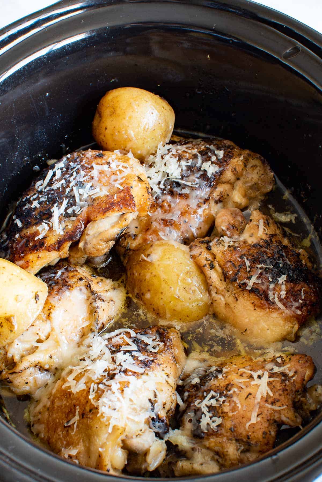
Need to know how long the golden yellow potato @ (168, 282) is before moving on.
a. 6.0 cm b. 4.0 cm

a

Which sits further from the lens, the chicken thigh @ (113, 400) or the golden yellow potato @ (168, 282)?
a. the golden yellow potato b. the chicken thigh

a

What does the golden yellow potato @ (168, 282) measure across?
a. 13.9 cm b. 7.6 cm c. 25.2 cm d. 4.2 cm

d

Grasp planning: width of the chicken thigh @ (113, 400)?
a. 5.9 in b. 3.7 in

b

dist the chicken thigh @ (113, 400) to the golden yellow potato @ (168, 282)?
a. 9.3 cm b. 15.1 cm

a

